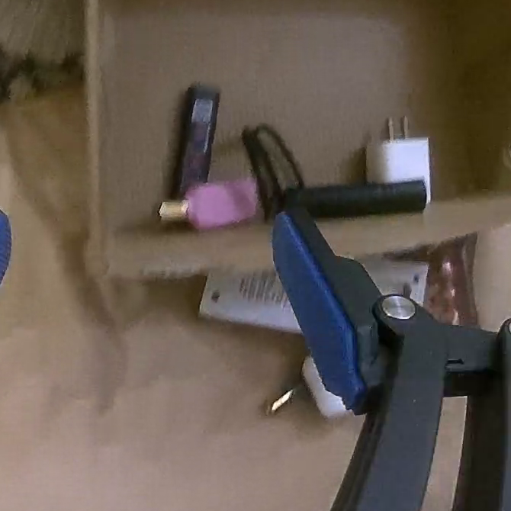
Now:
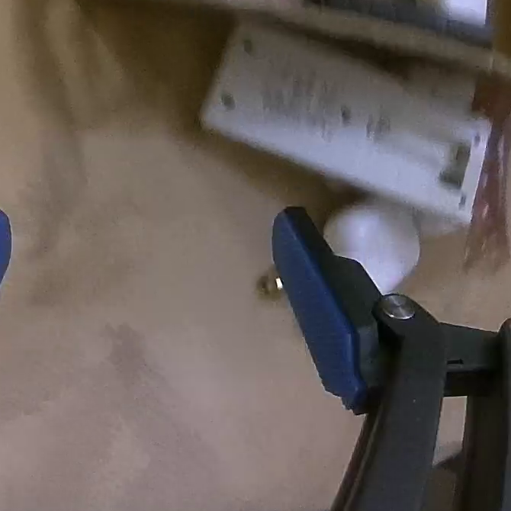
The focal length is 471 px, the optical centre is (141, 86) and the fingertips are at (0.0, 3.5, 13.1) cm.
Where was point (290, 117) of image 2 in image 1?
[262, 299]
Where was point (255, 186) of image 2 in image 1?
[248, 345]
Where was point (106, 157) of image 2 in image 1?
[138, 343]
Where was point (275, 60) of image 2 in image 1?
[246, 266]
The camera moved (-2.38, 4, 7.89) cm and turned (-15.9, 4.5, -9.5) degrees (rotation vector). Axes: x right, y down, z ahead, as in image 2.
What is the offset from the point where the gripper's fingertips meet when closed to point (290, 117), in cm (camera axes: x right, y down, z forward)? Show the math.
In image 1: (262, 299)
Lens distortion: large, but it mostly cancels out here
Without the rotation = (262, 299) rotated by (15.9, -4.5, 9.5) degrees = (192, 167)
Disparity in x = 192 − 290 = -98 px
Pixels from centre = 192 − 141 = 51 px
Depth = (focal length × move right − pixels from centre × move ahead) / disparity = (471 × (-2.38) − 51 × 7.89) / (-98) = (-1120.98 − 402.39) / (-98) = -1523.37 / (-98) = 15.5 cm
Right of the camera ≈ 5.1 cm
Down from the camera ≈ 1.1 cm
Offset = (right, down, depth) − fingertips = (5.1, 1.1, 15.5) − (0.0, 3.5, 13.1) = (5.1, -2.4, 2.4) cm
If I closed now, would that point be between the fingertips? no
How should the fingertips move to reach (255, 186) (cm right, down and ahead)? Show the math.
In image 1: (248, 345)
Lens distortion: large, but it mostly cancels out here
Without the rotation = (248, 345) rotated by (15.9, -4.5, 9.5) degrees = (172, 202)
Disparity in x = 172 − 255 = -83 px
Pixels from centre = 172 − 141 = 31 px
Depth = (focal length × move right − pixels from centre × move ahead) / disparity = (471 × (-2.38) − 31 × 7.89) / (-83) = (-1120.98 − 244.59) / (-83) = -1365.57 / (-83) = 16.5 cm
Right of the camera ≈ 4.1 cm
Down from the camera ≈ 3.6 cm
Offset = (right, down, depth) − fingertips = (4.1, 3.6, 16.5) − (0.0, 3.5, 13.1) = (4.1, 0.1, 3.4) cm
If I closed now, would that point be between the fingertips? no
